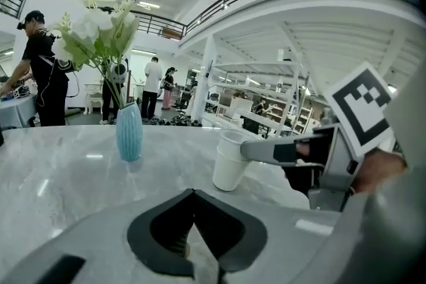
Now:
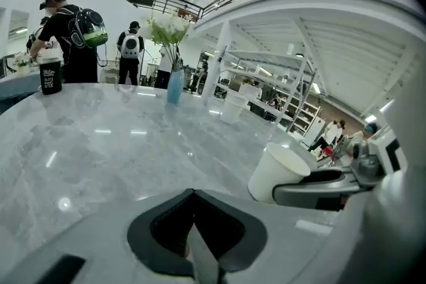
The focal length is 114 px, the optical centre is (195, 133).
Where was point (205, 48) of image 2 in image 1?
[192, 65]
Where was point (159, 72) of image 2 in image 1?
[144, 93]
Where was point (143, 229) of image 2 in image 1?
on the gripper
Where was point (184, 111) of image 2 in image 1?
[142, 185]
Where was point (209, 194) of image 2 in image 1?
on the gripper
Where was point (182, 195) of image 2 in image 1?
on the gripper
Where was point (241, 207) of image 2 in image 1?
on the gripper
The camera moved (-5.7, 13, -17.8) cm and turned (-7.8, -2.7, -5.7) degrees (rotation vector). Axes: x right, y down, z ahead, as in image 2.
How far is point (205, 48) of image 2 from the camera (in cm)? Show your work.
Match in image 1: (192, 65)
Lens distortion: too large to triangulate
Depth by eye ≈ 444.3 cm
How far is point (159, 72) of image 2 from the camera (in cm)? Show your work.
Match in image 1: (144, 93)
Lens distortion: too large to triangulate
Depth by eye ≈ 242.0 cm
